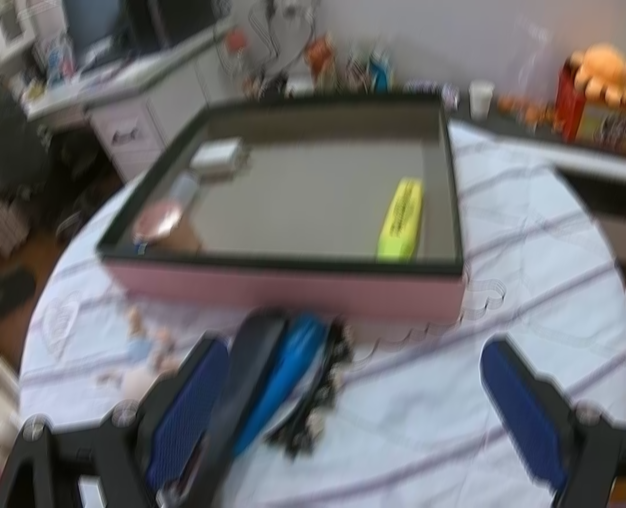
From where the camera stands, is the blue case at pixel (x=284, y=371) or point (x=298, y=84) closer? The blue case at pixel (x=284, y=371)
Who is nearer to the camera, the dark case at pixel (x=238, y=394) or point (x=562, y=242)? The dark case at pixel (x=238, y=394)
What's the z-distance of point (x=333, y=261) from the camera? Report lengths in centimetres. About 20 centimetres
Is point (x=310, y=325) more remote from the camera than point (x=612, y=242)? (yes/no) No
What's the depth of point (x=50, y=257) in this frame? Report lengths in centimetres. About 157 centimetres
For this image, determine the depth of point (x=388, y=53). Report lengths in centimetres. About 103 centimetres
